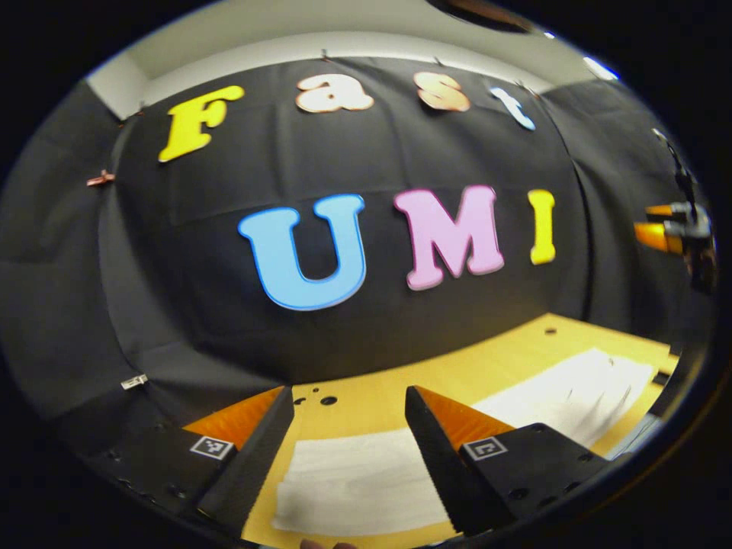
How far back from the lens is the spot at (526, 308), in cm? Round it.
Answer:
approx. 82 centimeters
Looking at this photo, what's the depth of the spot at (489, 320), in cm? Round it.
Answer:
approx. 79 centimeters
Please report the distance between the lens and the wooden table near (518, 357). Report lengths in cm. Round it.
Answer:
approx. 66 centimeters
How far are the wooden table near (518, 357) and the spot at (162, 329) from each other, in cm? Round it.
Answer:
approx. 116 centimeters
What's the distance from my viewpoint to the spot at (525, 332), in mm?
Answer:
approx. 831 millimeters
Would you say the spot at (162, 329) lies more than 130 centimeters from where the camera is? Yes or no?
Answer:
no
